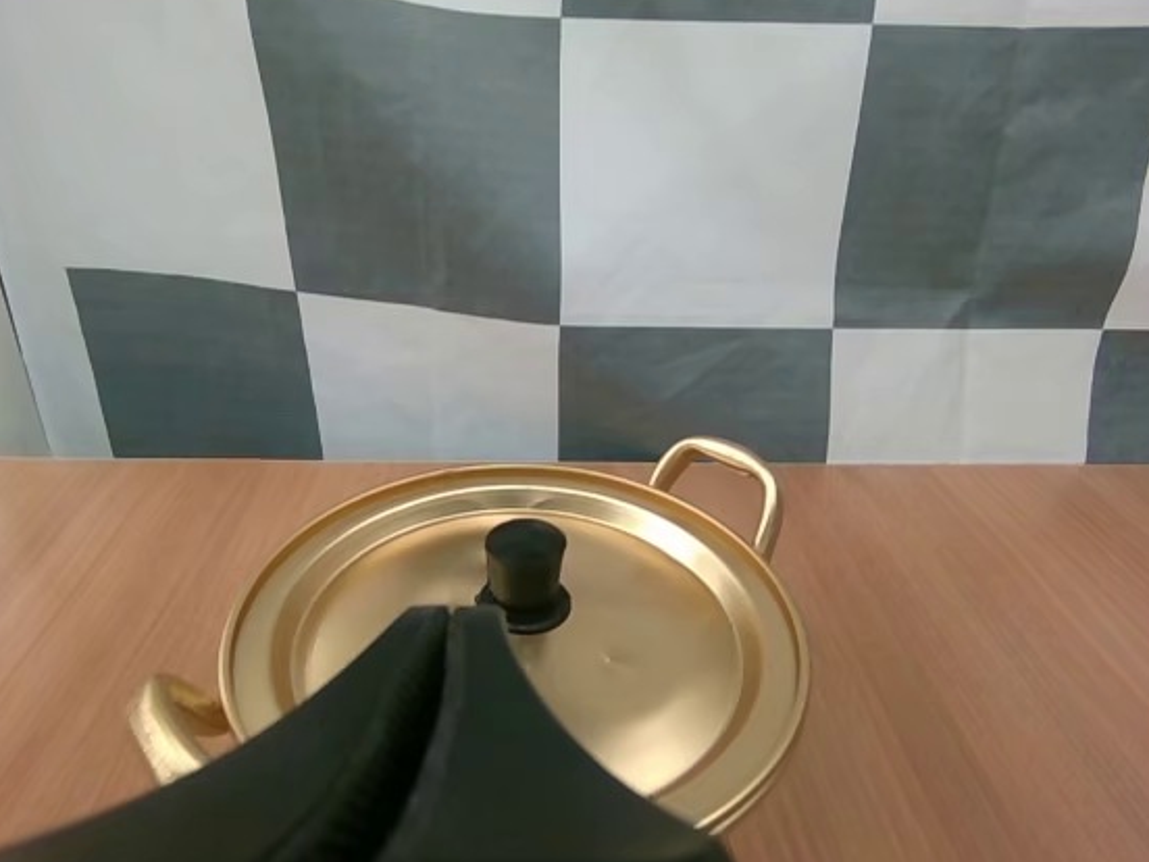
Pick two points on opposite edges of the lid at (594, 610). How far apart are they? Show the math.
True size ≈ 16.9 cm
Opposite edges: (281, 549), (806, 652)
Size in pixels = √((806 − 281)² + (652 − 549)²) = 535 px
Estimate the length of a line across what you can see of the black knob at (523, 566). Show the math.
True size ≈ 3.3 cm
Opposite edges: (523, 519), (523, 634)
Size in pixels = 634 − 519 = 115 px
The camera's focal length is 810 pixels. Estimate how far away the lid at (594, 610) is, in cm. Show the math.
Depth = focal length × true size / size in pixels = 810 × 16.9 / 535 = 25.6 cm
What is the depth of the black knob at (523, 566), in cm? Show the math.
Depth = focal length × true size / size in pixels = 810 × 3.3 / 115 = 23.2 cm
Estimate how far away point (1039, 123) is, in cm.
42.1
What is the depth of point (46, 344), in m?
0.53
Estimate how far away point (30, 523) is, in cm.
40.3
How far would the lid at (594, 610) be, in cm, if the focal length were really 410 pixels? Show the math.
Depth = focal length × true size / size in pixels = 410 × 16.9 / 535 = 13.0 cm
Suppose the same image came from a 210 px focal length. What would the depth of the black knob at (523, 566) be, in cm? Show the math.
Depth = focal length × true size / size in pixels = 210 × 3.3 / 115 = 6.0 cm
